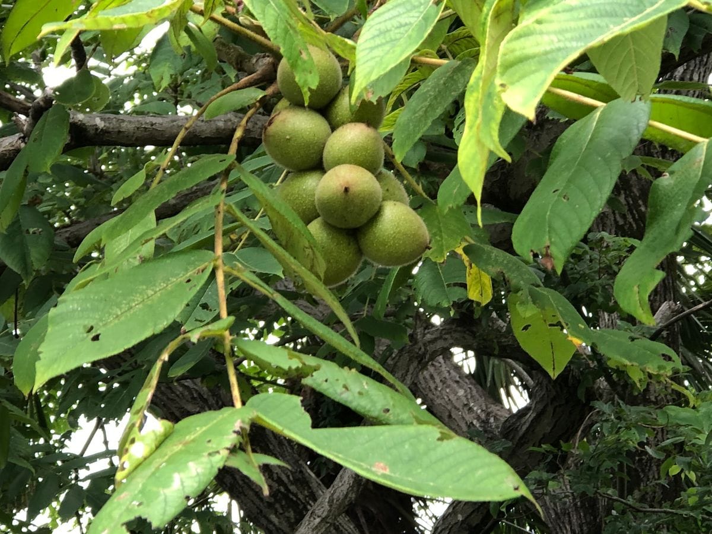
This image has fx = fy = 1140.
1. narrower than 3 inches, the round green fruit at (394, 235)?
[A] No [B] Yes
B
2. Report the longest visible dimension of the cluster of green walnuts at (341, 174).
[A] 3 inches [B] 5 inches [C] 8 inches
B
